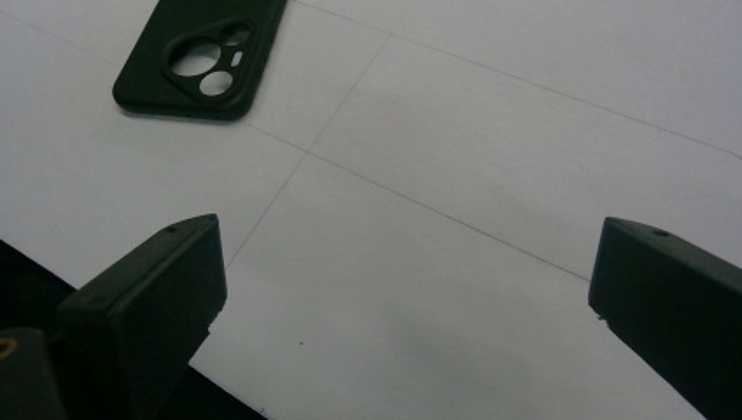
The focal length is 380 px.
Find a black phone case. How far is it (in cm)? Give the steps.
Position in the image: (158, 91)
Edges: (134, 52), (267, 61)
Apparent size = sqrt((267 - 134)^2 + (61 - 52)^2) = 133 px
Real size ≈ 7.7 cm
Distance from the camera = focal length * real size / apparent size = 380 * 7.7 / 133 = 22.0 cm
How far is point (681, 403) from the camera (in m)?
0.14
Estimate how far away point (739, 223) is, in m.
0.17
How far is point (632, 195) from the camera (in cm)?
17.8
